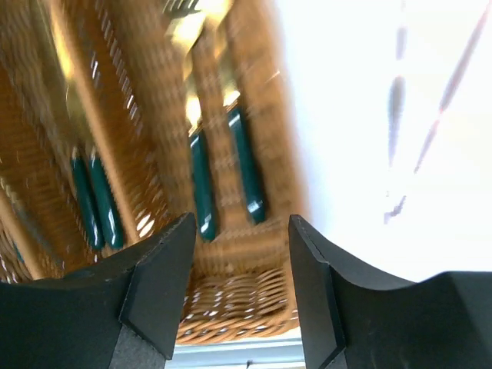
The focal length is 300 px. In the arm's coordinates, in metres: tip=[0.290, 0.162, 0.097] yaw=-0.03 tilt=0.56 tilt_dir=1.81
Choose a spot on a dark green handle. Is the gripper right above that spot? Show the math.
Dark green handle: pixel (254, 191)
Going straight down, the gripper lands at: (261, 178)
Error right in the picture ≈ -0.005 m
Error up in the picture ≈ -0.009 m
Picture right, in the arm's axes = (cos(yaw), sin(yaw)) = (cos(-0.03), sin(-0.03)) = (1.000, -0.030)
Picture up, in the arm's axes = (-sin(yaw), cos(yaw)) = (0.030, 1.000)
Move = error right × picture right + error up × picture up = -0.005 × (1.000, -0.030) + (-0.009) × (0.030, 1.000) = (-0.005, -0.009) m
New position = tip + move = (0.290, 0.162) + (-0.005, -0.009) = (0.285, 0.153) m
Length of the move = √((-0.005)² + (-0.009)²) = 0.010 m
Lined up (within 0.02 m)? 0.010 < 0.02, so yes
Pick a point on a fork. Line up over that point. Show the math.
Fork: pixel (187, 17)
Going straight down, the gripper lands at: (261, 178)
Error right in the picture ≈ -0.049 m
Error up in the picture ≈ 0.104 m
Picture right, in the arm's axes = (cos(yaw), sin(yaw)) = (cos(-0.03), sin(-0.03)) = (1.000, -0.030)
Picture up, in the arm's axes = (-sin(yaw), cos(yaw)) = (0.030, 1.000)
Move = error right × picture right + error up × picture up = -0.049 × (1.000, -0.030) + 0.104 × (0.030, 1.000) = (-0.046, 0.105) m
New position = tip + move = (0.290, 0.162) + (-0.046, 0.105) = (0.244, 0.267) m
Length of the move = √((-0.046)² + 0.105²) = 0.115 m
Lined up to begin with (within 0.02 m)? 0.115 ≥ 0.02, so no
